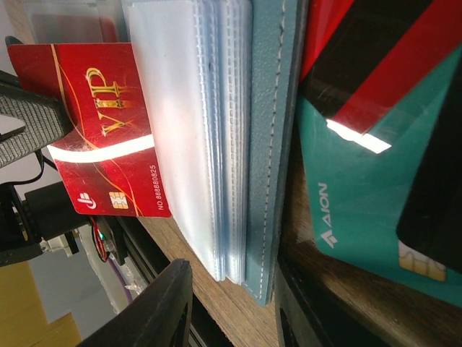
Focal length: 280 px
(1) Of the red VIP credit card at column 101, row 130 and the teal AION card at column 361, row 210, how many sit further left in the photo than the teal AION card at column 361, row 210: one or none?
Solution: one
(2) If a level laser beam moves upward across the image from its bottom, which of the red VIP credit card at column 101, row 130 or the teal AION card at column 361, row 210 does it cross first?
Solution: the teal AION card
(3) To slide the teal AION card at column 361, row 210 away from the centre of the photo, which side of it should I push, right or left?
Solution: left
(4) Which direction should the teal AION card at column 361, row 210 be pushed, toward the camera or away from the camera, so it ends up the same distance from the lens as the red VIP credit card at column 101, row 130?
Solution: away from the camera
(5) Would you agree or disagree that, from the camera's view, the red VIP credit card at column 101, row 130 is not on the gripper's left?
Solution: disagree
